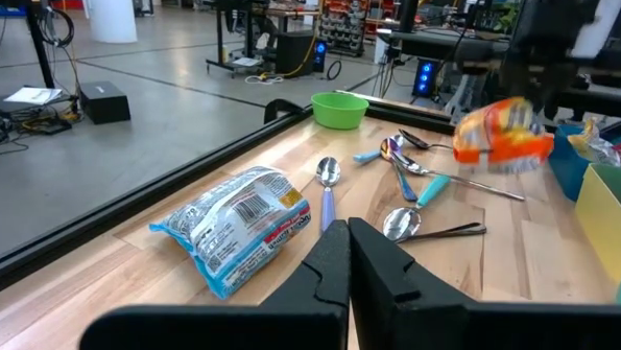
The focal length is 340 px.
How far away from the viewer does the surface at column 225, row 165 sit?
A: 166.7cm B: 91.6cm C: 50.3cm
=> C: 50.3cm
Tell me which of the surface at column 377, row 188 and the surface at column 552, row 14 sits nearer to the lens.
A: the surface at column 552, row 14 B: the surface at column 377, row 188
=> A: the surface at column 552, row 14
Estimate the distance between the camera and the surface at column 209, row 230.
A: 16.3cm B: 4.9cm C: 9.0cm D: 29.6cm
=> D: 29.6cm
Give the depth of the surface at column 405, row 267 relative to the camera.
A: 7.2cm B: 3.8cm C: 25.3cm D: 13.5cm
=> A: 7.2cm
How much distance separates the camera from the surface at column 150, row 129?
A: 709.1cm B: 439.1cm C: 1145.2cm D: 271.9cm
=> D: 271.9cm
Give the depth of the surface at column 445, row 226 relative to the camera.
A: 65.5cm B: 104.4cm C: 41.2cm D: 25.9cm
=> C: 41.2cm
